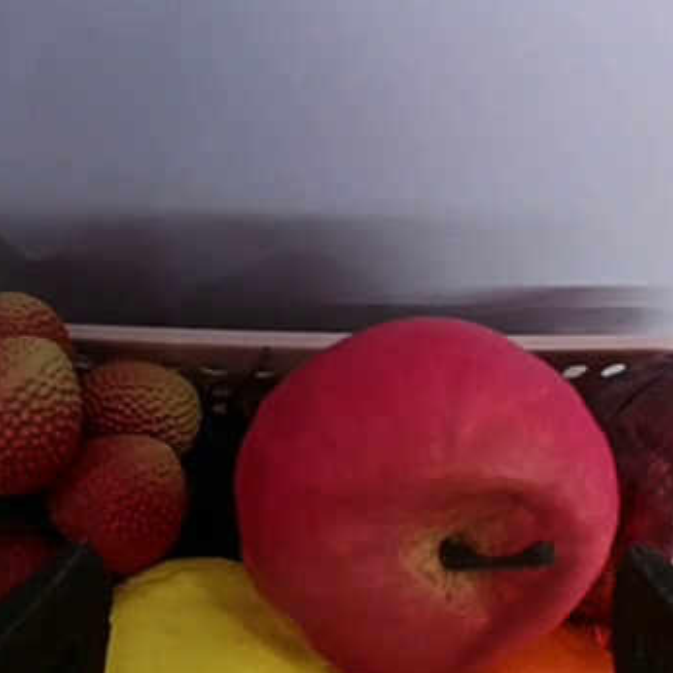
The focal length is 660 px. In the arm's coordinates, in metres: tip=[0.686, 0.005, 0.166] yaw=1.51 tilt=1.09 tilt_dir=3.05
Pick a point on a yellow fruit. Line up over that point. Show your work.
Yellow fruit: pixel (195, 633)
Going straight down, the gripper lands at: (357, 594)
Gap right in the image ≈ -0.034 m
Gap up in the image ≈ -0.005 m
Image right, in the arm's axes = (cos(yaw), sin(yaw)) = (cos(1.51), sin(1.51)) = (0.061, 0.998)
Image up, in the arm's axes = (-sin(yaw), cos(yaw)) = (-0.998, 0.061)
Move = gap right × image right + gap up × image up = -0.034 × (0.061, 0.998) + (-0.005) × (-0.998, 0.061) = (0.003, -0.034) m
Goal = tip + move = (0.686, 0.005) + (0.003, -0.034) = (0.689, -0.029) m
Length of the move = √(0.003² + (-0.034)²) = 0.034 m
Lined up to begin with (within 0.02 m)? 0.034 ≥ 0.02, so no
